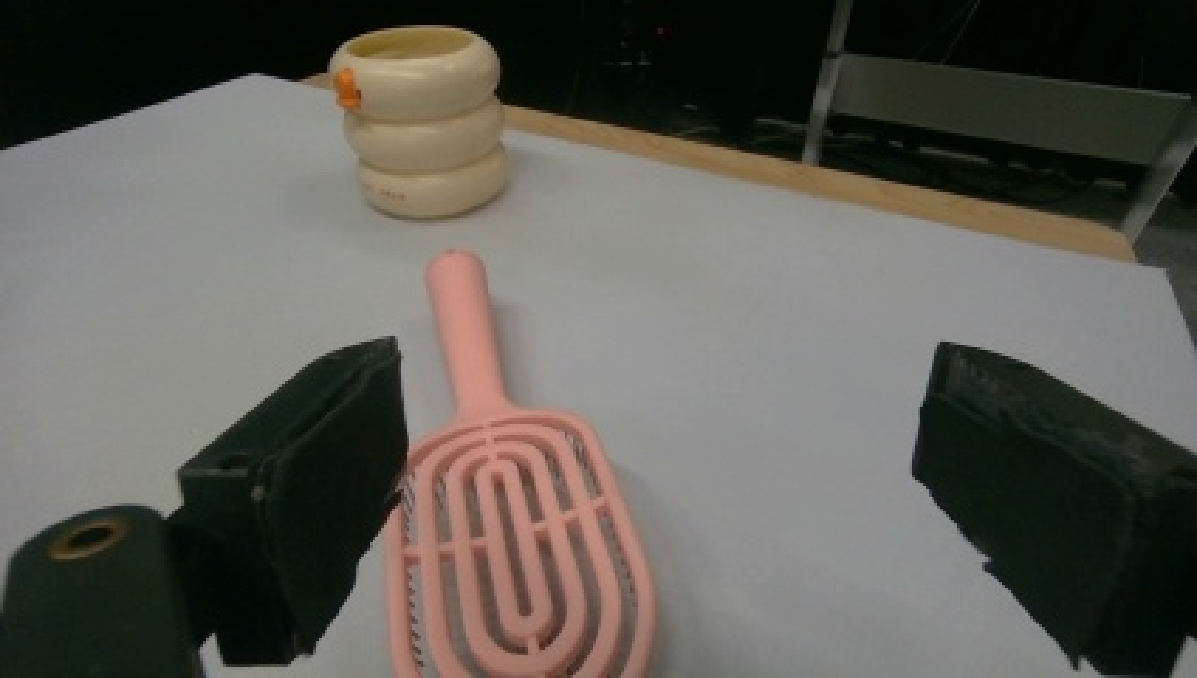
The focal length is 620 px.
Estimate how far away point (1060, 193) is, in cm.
174.1
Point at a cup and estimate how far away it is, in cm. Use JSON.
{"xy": [413, 74], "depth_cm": 34.7}
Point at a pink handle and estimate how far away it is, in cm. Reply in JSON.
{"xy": [455, 275], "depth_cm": 29.3}
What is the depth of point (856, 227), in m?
0.395
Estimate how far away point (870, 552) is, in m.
0.218
